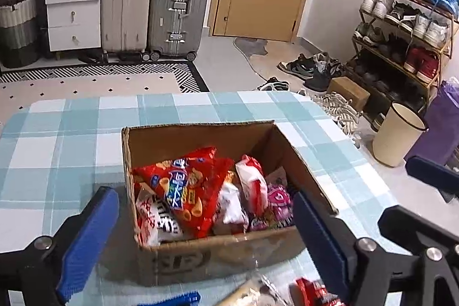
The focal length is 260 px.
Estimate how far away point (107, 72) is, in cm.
146.3
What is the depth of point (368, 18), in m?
1.50
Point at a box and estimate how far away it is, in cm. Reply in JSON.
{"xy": [344, 86], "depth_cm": 143.1}
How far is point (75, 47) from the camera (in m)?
1.45
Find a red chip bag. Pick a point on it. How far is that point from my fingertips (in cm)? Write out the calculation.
Where the fingertips would meet: pixel (204, 188), depth ≈ 13.1 cm
Red chip bag: pixel (190, 182), depth ≈ 25.4 cm
Ahead = object depth - fingertip depth = 25.4 - 13.1 = 12.3 cm
Right of the fingertips ≈ -1.5 cm
Down from the fingertips ≈ 2.7 cm
Straight-line distance = sqrt(ahead^2 + right^2 + down^2) = sqrt(12.3^2 + (-1.5)^2 + 2.7^2) = 12.7 cm
